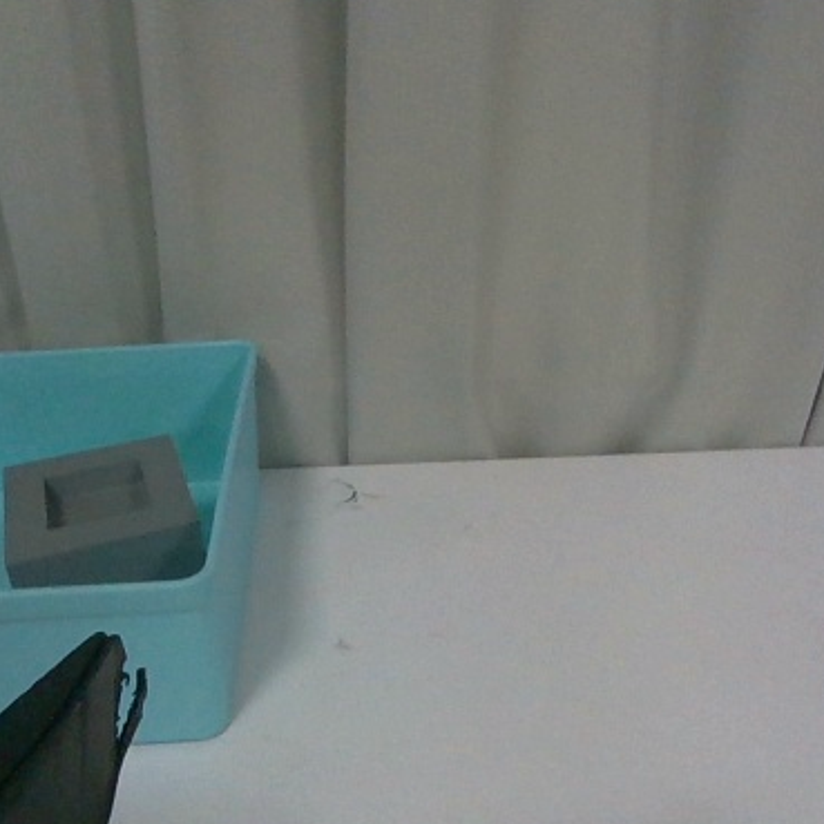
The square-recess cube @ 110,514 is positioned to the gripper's left.
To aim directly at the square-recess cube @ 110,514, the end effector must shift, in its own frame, down.
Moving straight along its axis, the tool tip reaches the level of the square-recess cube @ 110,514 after 11 in.
